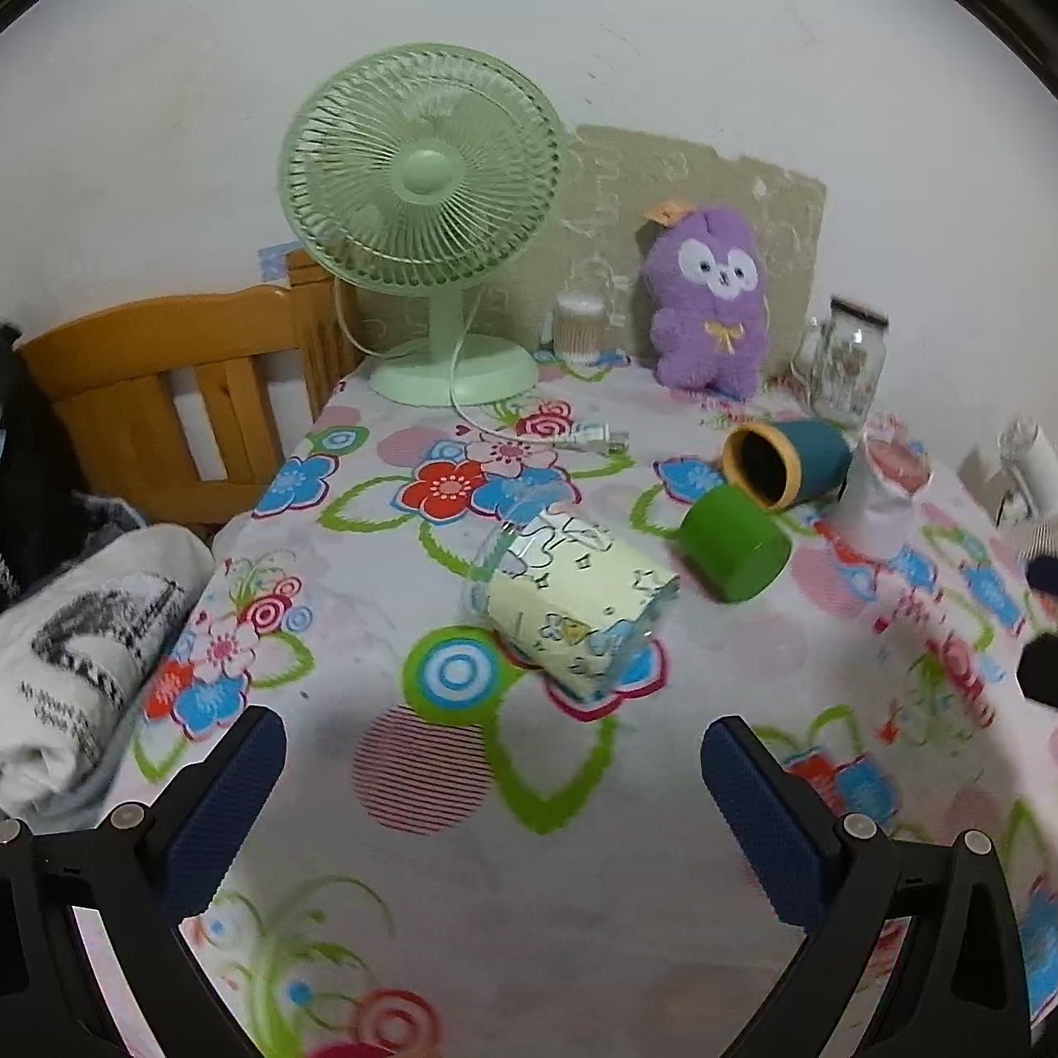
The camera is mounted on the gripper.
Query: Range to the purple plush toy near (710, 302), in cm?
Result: 42.7 cm
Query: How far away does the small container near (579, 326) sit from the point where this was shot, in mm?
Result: 505 mm
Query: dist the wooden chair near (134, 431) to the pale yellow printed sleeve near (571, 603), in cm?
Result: 74.9 cm
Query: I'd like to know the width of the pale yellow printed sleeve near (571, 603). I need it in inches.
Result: 2.1 in
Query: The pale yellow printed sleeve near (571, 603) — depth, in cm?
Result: 19.1 cm
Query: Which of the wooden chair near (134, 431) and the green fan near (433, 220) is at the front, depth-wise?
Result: The green fan
